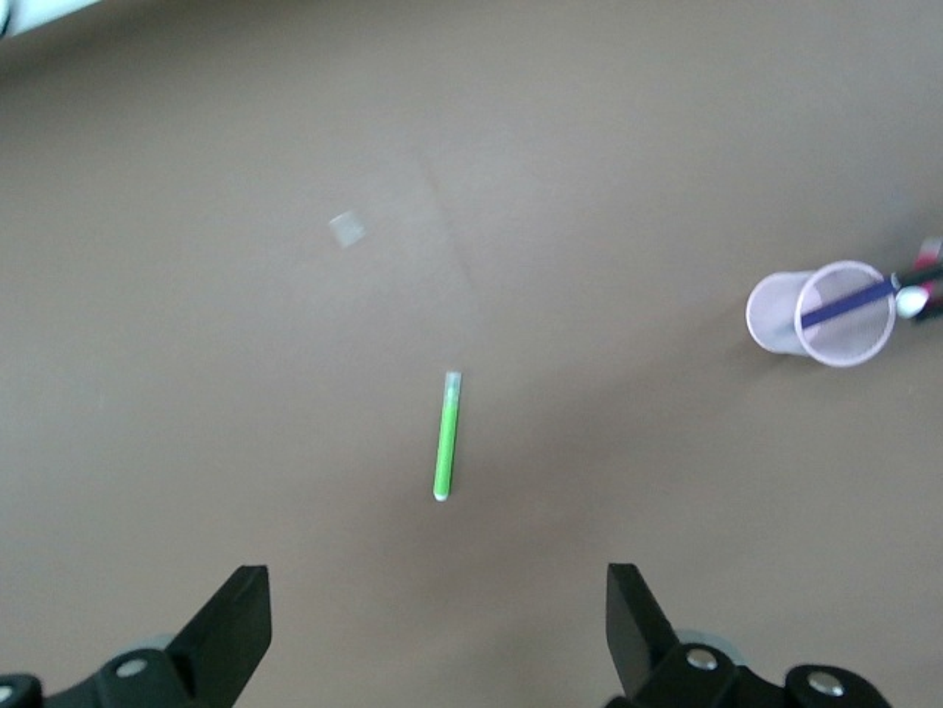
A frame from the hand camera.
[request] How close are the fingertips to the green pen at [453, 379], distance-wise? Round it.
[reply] around 41 centimeters
